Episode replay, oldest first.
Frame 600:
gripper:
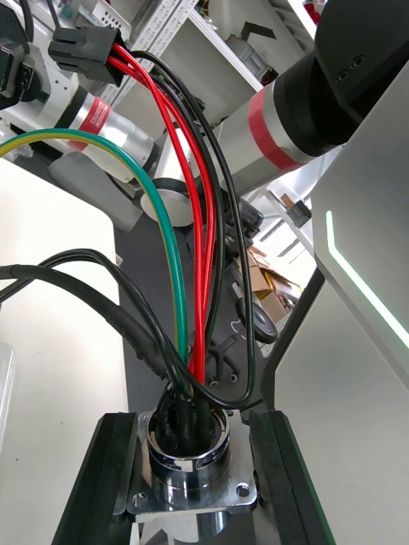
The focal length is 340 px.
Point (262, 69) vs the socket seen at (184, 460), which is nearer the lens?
the socket seen at (184, 460)
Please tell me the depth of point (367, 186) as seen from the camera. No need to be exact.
about 15cm
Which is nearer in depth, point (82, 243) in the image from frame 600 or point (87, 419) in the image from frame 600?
point (87, 419) in the image from frame 600
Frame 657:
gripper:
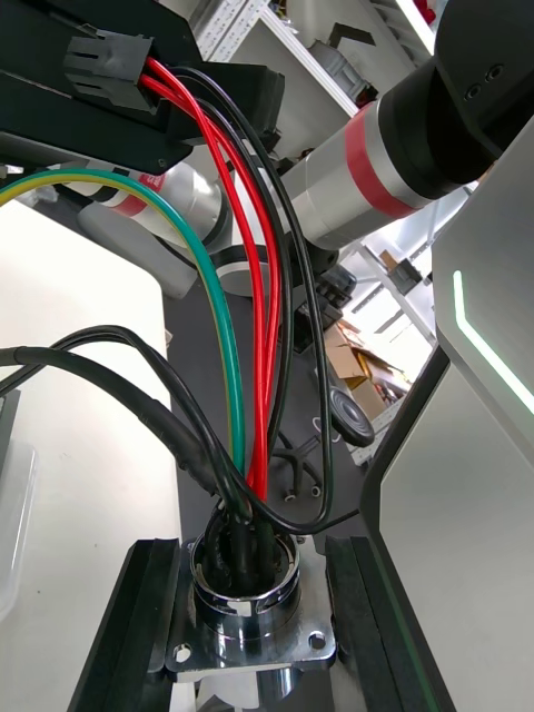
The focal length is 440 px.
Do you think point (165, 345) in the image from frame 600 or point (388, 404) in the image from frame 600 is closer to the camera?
point (165, 345) in the image from frame 600
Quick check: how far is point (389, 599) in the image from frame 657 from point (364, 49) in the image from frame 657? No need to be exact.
about 307cm
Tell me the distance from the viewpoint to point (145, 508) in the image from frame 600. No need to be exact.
about 8cm
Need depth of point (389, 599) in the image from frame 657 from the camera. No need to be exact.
about 9cm
